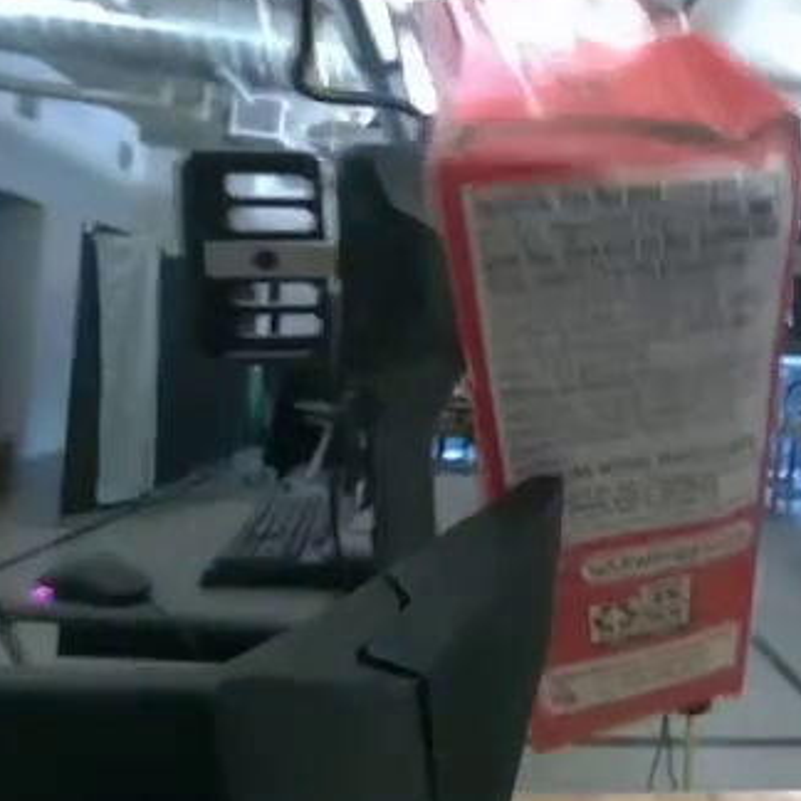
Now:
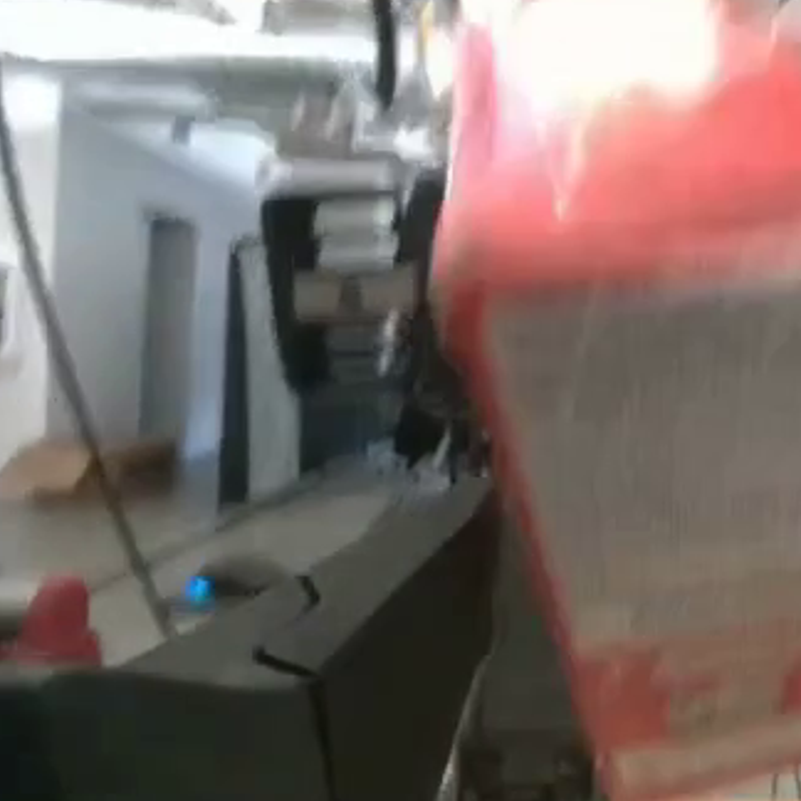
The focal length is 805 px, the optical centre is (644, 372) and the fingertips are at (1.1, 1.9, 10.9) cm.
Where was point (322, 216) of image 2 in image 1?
[232, 181]
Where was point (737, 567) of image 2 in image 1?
[654, 461]
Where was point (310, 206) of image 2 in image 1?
[221, 170]
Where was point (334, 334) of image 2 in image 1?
[241, 297]
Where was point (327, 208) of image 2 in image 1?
[236, 175]
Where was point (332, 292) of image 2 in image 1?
[245, 253]
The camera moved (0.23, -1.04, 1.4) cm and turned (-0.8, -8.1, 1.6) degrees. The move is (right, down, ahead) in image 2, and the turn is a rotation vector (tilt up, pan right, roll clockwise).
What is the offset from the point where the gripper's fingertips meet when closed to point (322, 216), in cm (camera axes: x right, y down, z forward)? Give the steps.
Same point in image 1: (232, 181)
Lens distortion: small, but there's too little parallax to triangulate reliably
Estimated depth ~ 20.8 cm
Right of the camera = (x - centre x) * depth / focal length = (322 - 644) * 20.8 / 805 = -8.3 cm
Down from the camera = (y - centre y) * depth / focal length = (216 - 372) * 20.8 / 805 = -4.0 cm
From the fingertips = (right, down, depth) - fingertips = (-8.3, -4.0, 20.8) - (1.1, 1.9, 10.9) = (-9.4, -5.9, 9.9) cm
Between the fingers? no
